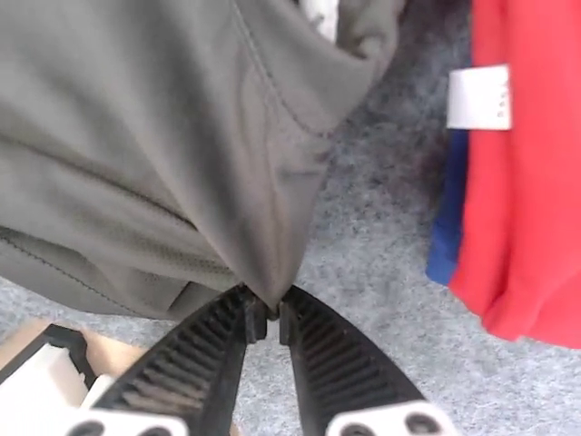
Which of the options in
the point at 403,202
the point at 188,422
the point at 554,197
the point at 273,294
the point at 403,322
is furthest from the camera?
the point at 403,322

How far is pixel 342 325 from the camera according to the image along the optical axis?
0.351 feet

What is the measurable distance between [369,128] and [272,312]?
0.07 m

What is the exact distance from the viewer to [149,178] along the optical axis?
0.13m

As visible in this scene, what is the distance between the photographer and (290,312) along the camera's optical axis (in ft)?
0.39

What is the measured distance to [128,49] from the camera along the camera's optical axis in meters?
0.11

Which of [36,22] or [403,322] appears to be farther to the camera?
[403,322]

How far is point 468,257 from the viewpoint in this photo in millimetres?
110

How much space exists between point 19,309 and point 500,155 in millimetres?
190

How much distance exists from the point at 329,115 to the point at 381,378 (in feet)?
0.24

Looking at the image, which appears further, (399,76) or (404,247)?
(404,247)

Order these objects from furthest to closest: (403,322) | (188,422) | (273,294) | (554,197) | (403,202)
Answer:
(403,322) > (403,202) > (273,294) > (554,197) > (188,422)

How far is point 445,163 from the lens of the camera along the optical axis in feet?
0.47

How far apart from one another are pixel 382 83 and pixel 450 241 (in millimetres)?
56

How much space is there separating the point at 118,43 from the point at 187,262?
0.07 meters

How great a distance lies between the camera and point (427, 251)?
0.522 ft

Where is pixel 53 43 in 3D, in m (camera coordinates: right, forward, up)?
(-0.069, 0.115, 0.049)

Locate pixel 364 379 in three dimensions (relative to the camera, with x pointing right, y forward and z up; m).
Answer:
(0.014, 0.089, -0.035)

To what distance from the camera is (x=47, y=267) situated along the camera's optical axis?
0.14 metres

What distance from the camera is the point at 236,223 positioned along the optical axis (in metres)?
0.13

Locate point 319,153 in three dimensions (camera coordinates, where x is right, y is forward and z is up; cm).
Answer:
(0.6, 12.6, 2.0)

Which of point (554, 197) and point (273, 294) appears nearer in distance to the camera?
point (554, 197)

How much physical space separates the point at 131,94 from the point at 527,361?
0.629 feet
